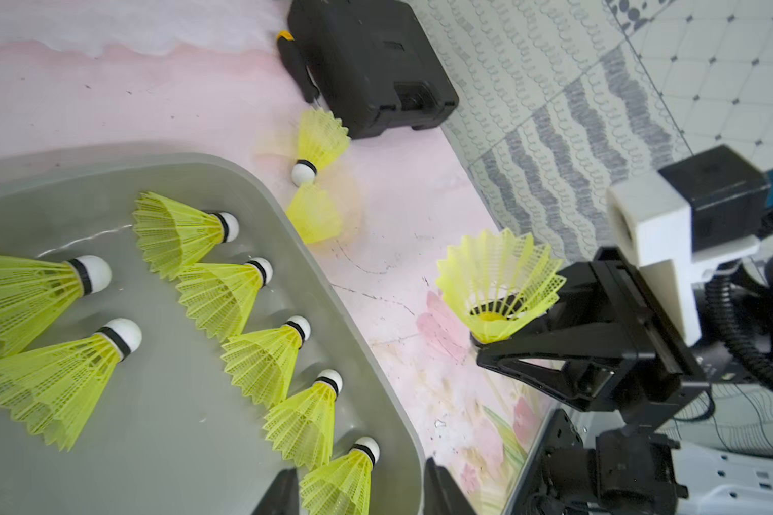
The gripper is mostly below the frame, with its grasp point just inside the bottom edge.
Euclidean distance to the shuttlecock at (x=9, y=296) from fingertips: 0.23 metres
